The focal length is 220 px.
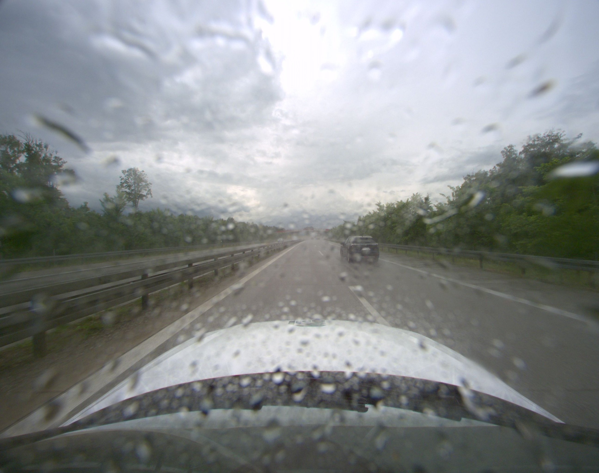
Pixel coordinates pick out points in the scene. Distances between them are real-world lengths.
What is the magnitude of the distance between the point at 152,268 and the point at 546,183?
15179mm

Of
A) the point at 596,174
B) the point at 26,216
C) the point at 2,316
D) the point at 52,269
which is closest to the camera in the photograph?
the point at 2,316

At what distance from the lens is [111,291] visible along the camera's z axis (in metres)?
3.82

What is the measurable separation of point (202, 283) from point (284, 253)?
14412mm

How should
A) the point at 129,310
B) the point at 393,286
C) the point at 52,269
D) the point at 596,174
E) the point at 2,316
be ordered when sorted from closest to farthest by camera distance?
the point at 2,316 → the point at 129,310 → the point at 393,286 → the point at 596,174 → the point at 52,269

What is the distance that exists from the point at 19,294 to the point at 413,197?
87.6 ft

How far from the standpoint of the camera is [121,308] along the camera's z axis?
16.6 ft

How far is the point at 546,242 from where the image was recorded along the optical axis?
10.0 metres

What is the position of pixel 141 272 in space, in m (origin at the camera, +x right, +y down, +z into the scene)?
(-3.58, 0.82, 4.94)

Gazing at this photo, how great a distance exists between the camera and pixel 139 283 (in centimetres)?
452

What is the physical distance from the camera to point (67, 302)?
3.15 m

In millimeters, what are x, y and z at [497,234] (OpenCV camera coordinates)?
(12317, -59, 14210)

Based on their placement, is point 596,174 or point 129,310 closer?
point 129,310

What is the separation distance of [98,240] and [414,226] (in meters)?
30.7

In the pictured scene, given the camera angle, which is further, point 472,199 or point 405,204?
point 405,204

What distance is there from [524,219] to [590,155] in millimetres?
3076

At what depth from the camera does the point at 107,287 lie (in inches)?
180

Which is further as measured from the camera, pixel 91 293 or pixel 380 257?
pixel 380 257

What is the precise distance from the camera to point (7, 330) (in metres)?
2.52

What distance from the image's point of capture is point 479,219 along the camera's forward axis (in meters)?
15.1

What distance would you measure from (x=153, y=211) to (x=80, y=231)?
30.5ft

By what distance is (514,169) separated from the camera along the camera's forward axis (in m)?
44.3

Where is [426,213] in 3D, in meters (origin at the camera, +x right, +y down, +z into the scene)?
(12.03, -2.14, 21.99)
